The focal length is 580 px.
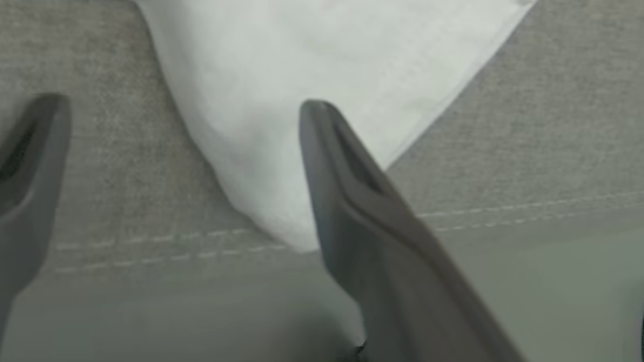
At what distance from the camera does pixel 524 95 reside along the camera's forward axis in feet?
0.55

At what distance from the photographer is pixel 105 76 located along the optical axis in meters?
0.10

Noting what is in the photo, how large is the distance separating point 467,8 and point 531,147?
5.6 cm

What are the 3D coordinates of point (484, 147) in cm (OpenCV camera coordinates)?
(4.2, -1.0, 16.7)

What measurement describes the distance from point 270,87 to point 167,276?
0.155 feet

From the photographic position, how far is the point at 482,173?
172 mm

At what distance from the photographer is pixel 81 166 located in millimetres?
101

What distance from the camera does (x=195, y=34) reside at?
97 millimetres

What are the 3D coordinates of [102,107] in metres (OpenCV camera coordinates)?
(-0.039, -0.013, 0.098)

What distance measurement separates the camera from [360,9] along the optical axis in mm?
121

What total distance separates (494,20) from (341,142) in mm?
68

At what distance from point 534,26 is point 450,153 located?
0.125 feet

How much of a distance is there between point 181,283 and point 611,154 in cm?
14.6

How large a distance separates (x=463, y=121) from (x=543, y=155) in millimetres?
39

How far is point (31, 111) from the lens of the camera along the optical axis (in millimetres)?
86

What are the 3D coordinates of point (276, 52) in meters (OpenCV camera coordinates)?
(-0.008, -0.025, 0.111)

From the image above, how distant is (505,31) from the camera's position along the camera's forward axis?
0.15 m

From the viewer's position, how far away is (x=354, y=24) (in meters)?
0.12

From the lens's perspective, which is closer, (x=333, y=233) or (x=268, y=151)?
(x=333, y=233)
